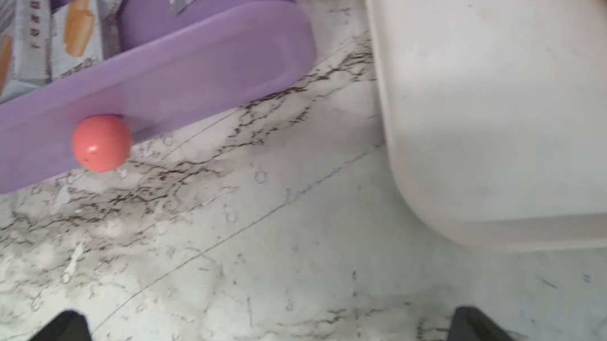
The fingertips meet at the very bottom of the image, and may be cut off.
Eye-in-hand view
The approach depth from the fingertips to the white tray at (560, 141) is about 72 millimetres.
The approach depth from the fingertips to the pink round knob is about 75 millimetres.
The white tray is positioned to the gripper's right.
Seen from the hand camera, aiming at the white tray calls for a shift up.
